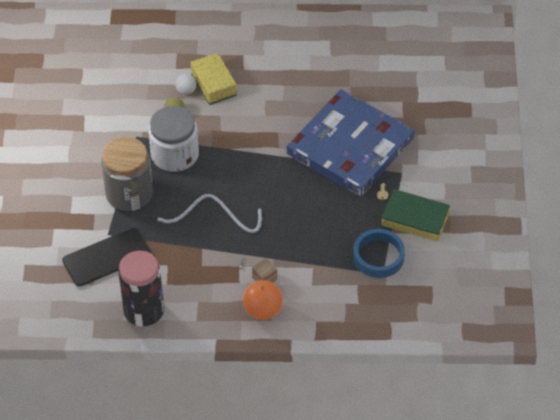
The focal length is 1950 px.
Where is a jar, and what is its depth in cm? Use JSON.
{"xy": [173, 138], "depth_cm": 357.2}
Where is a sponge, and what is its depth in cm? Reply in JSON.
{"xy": [213, 79], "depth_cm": 373.5}
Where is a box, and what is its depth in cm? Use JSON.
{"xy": [350, 142], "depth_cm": 365.1}
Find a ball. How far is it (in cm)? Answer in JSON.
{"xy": [185, 84], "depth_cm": 373.0}
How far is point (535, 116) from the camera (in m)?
4.749
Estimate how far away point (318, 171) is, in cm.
363.7
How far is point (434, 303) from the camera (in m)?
3.462
